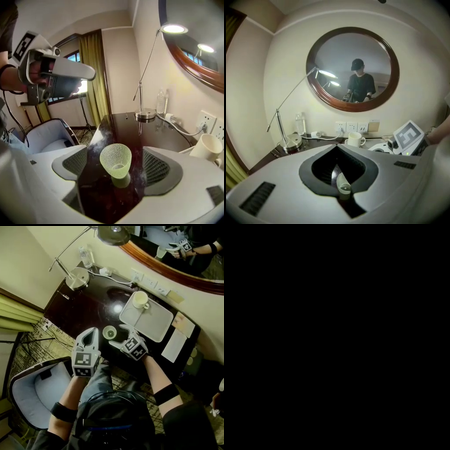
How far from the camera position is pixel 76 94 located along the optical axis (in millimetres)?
1503

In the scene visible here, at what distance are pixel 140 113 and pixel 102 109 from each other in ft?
3.024

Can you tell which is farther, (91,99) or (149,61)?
(91,99)

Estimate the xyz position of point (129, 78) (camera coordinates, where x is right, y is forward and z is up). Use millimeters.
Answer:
(301, 1039, 570)

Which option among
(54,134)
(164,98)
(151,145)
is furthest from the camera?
(54,134)

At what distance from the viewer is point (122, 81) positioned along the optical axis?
42.10 inches

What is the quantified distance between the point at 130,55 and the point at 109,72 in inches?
18.83

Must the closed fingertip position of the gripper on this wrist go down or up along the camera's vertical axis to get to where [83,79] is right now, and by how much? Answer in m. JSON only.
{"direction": "up", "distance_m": 0.114}

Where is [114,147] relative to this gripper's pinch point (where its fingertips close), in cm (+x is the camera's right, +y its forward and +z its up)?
(0.8, 6.5, -4.6)

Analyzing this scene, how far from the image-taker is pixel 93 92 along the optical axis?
1281mm

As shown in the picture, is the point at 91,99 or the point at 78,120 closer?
the point at 91,99

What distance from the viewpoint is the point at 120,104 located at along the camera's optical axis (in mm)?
1208

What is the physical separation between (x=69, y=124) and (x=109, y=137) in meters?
2.010

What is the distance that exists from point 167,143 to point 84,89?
1.216 meters

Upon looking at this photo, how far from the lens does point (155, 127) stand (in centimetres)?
34.9

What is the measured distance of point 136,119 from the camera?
499mm

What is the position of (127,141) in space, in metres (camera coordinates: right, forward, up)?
(0.078, 0.300, -0.145)

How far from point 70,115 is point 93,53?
164.2cm

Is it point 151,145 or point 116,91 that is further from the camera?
point 116,91

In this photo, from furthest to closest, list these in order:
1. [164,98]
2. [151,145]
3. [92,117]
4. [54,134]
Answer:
[92,117]
[54,134]
[164,98]
[151,145]

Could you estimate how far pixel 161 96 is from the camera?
46.4 cm

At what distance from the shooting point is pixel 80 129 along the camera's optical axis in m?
1.827

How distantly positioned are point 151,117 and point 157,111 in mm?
136

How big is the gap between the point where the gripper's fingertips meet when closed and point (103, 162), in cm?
7.9

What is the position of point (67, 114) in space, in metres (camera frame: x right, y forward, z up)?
(-1.312, 1.742, -0.080)

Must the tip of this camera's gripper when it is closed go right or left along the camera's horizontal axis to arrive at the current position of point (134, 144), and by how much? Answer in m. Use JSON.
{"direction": "right", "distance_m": 0.106}

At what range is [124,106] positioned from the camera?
47.48 inches
